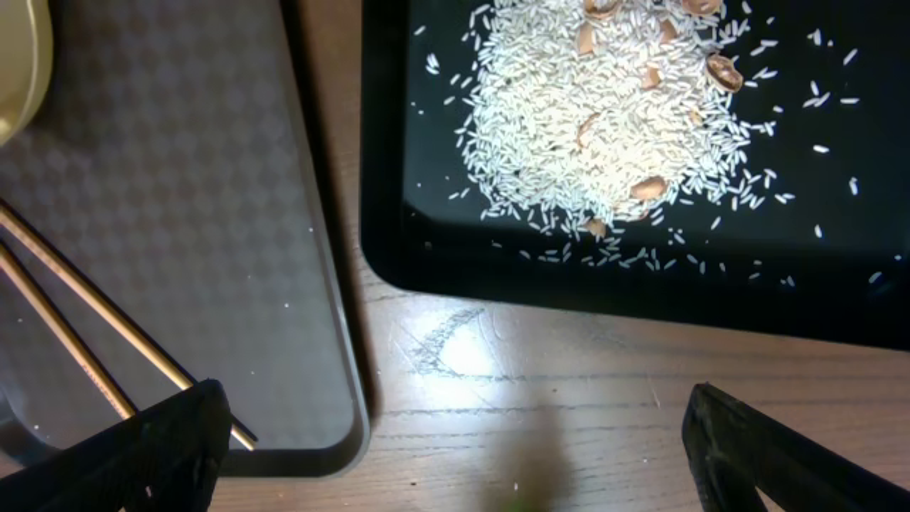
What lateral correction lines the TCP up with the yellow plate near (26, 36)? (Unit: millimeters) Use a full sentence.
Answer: Centering the tool tip on the yellow plate near (26, 36) calls for a sideways translation of 231 mm to the left.
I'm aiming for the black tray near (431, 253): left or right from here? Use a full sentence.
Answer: The black tray near (431, 253) lies to the gripper's left.
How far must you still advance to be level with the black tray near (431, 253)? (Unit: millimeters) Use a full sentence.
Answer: The approach depth from the fingertips to the black tray near (431, 253) is about 161 mm.
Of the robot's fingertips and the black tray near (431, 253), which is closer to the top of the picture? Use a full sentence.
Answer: The black tray near (431, 253) is nearer the top of the picture than the robot's fingertips.
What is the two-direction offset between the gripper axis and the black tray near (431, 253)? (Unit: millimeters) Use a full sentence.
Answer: The sideways and vertical offset from the gripper's axis to the black tray near (431, 253) is 12 mm to the left and 35 mm down.
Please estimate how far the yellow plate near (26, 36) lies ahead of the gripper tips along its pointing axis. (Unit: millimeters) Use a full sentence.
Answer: The axial distance from the jaws to the yellow plate near (26, 36) is 201 mm.
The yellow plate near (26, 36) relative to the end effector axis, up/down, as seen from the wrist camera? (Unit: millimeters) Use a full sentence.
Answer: In the tool frame, the up-or-down offset from the tool line to the yellow plate near (26, 36) is 75 mm up.
